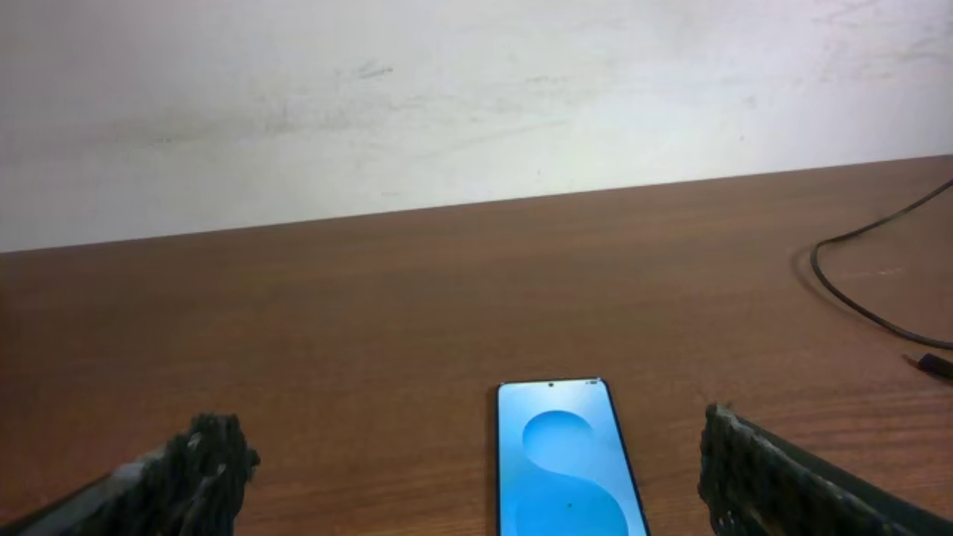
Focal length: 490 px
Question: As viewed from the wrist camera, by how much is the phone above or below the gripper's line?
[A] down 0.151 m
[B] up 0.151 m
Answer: A

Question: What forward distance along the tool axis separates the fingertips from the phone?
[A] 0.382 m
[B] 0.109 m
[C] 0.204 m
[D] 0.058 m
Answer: B

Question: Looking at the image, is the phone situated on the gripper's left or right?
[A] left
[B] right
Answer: B

